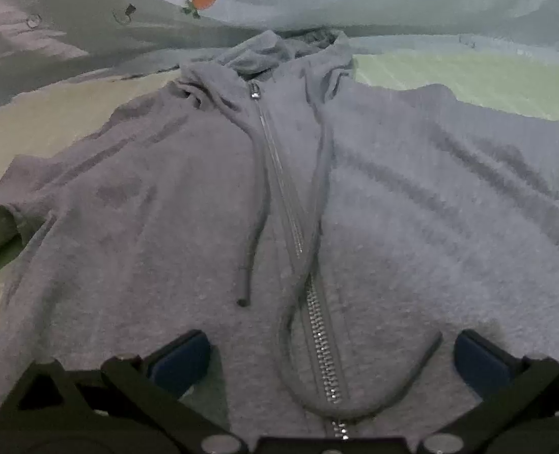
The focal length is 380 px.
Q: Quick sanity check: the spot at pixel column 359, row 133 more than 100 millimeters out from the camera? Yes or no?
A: yes
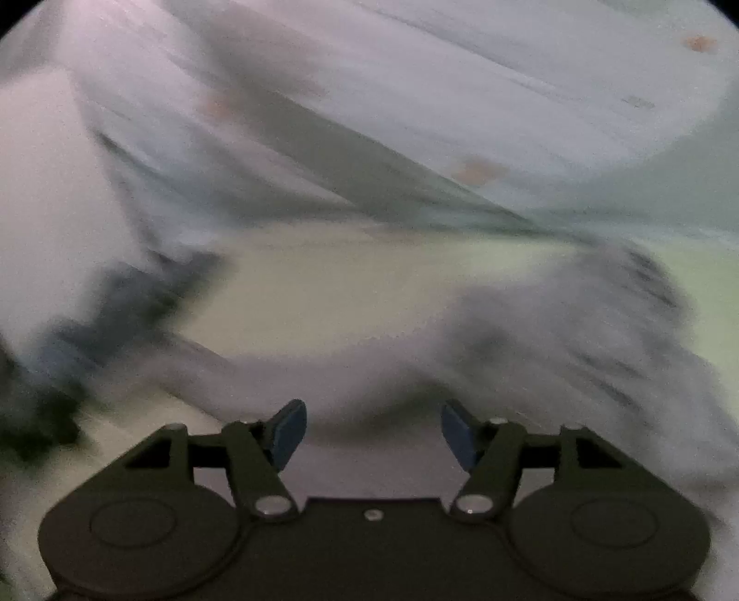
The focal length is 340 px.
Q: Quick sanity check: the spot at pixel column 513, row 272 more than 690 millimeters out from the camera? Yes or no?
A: no
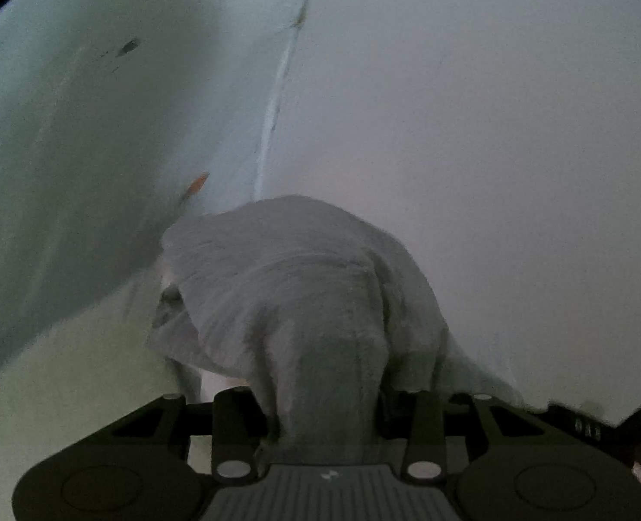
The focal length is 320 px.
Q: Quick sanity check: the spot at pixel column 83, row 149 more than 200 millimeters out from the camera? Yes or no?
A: yes
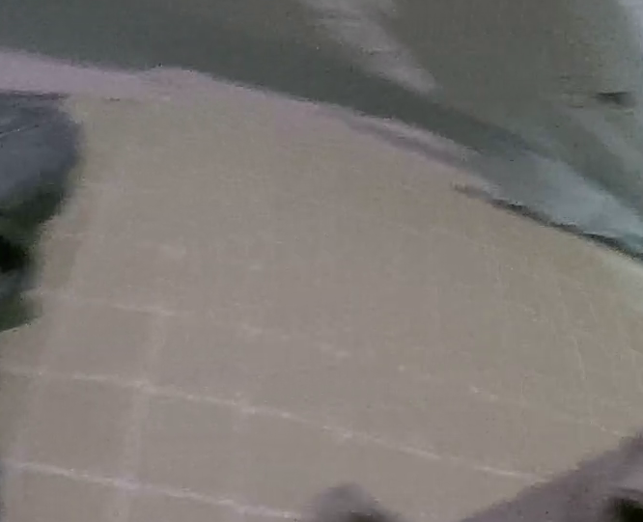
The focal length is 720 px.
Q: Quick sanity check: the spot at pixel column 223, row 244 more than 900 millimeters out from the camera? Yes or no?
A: no
